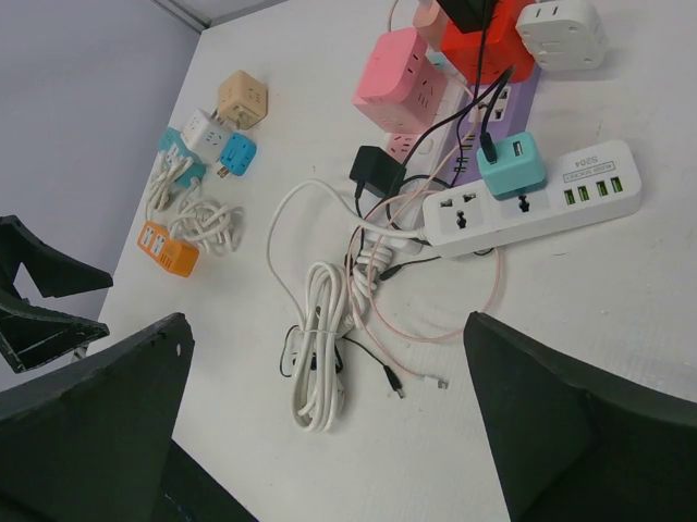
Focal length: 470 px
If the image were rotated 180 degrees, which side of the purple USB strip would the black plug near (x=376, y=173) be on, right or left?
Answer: right
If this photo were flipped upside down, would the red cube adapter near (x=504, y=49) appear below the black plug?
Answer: yes
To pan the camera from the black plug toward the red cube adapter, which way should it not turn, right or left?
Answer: left
